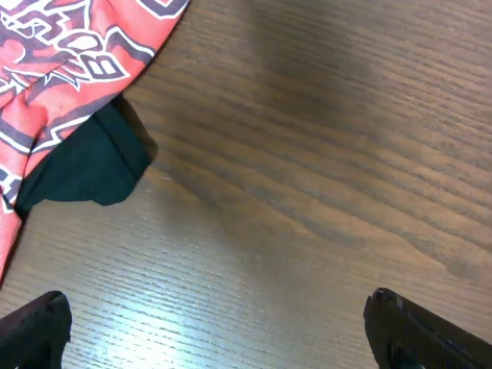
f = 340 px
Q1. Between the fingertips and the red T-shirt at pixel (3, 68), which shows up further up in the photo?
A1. In the photo, the red T-shirt at pixel (3, 68) appears further up.

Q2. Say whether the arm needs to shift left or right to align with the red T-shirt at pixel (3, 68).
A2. Looks like left.

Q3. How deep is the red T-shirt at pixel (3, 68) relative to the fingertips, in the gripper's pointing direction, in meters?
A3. It's 0.13 meters.

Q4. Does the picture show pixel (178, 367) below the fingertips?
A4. Yes.

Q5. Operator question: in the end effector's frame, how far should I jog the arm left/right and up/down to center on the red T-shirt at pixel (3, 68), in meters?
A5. It's 0.12 meters to the left and 0.05 meters up in the gripper's frame.

